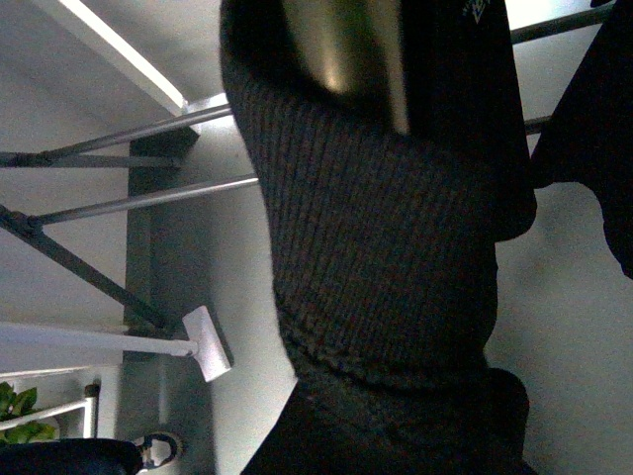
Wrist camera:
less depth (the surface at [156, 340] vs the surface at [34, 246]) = The surface at [34, 246].
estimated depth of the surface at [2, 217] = 33.4 inches.
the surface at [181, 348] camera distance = 47.7 inches.
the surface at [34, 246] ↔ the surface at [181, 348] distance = 19.7 inches.
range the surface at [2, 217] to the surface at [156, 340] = 19.2 inches.
